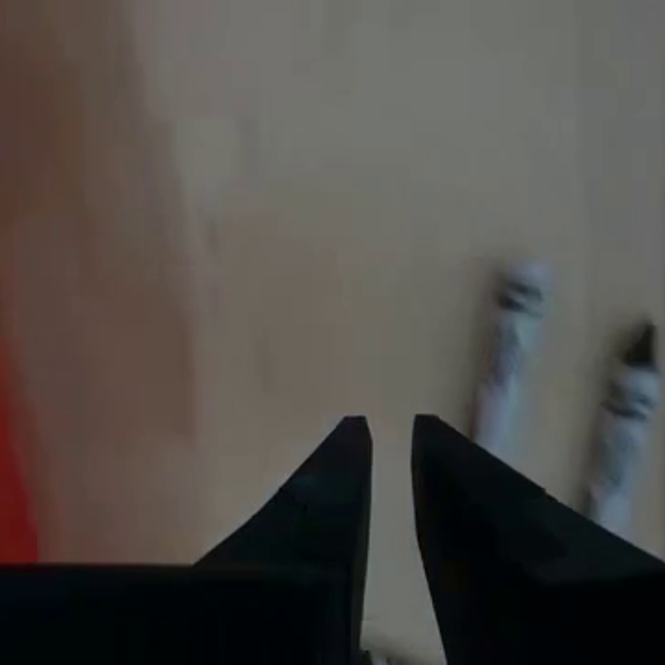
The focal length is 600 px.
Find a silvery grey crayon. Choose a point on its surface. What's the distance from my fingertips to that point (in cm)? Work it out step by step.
Where the fingertips would meet: pixel (387, 436), depth ≈ 10.9 cm
Silvery grey crayon: pixel (636, 386), depth ≈ 14.0 cm
Ahead = object depth − fingertip depth = 14.0 − 10.9 = 3.1 cm
Right of the fingertips ≈ 6.2 cm
Down from the fingertips ≈ -0.6 cm
Distance = √(ahead² + right² + down²) = √(3.1² + 6.2² + (-0.6)²) = 7.0 cm
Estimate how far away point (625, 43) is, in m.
0.128
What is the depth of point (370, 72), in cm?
12.8
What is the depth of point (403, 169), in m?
0.131
